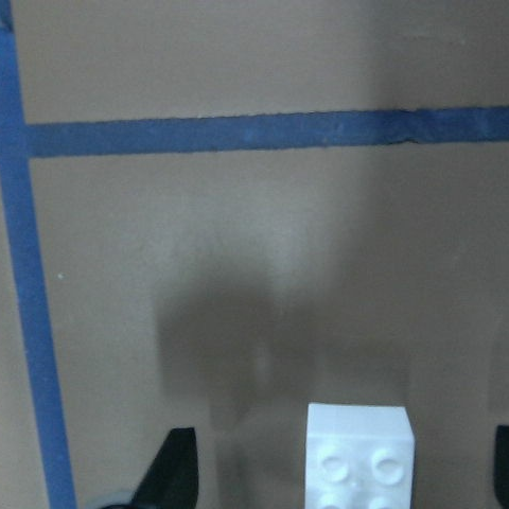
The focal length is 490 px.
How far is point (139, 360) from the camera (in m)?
0.159
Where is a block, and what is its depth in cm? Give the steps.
Pixel: (360, 455)
Edges: (306, 455), (414, 459)
Size in pixels = √((414 − 306)² + (459 − 455)²) = 108 px
Real size ≈ 3.1 cm
Distance = focal length × real size ÷ size in pixels = 490 × 3.1 ÷ 108 = 14.1 cm
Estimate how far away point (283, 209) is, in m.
0.149
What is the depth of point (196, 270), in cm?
15.3
